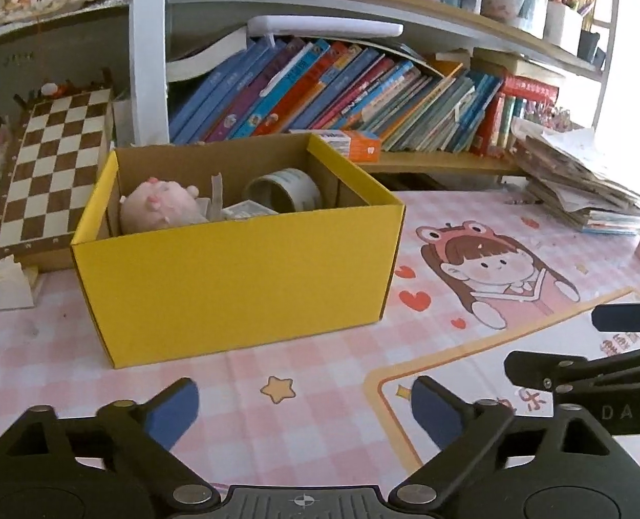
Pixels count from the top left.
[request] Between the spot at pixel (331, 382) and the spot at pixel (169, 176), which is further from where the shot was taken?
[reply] The spot at pixel (169, 176)
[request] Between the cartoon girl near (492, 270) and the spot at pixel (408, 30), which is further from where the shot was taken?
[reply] The spot at pixel (408, 30)
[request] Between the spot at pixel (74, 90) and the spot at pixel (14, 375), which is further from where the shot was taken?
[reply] The spot at pixel (74, 90)
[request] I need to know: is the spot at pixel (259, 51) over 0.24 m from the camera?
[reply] Yes
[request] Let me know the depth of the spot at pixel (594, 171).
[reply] Roughly 0.545 m
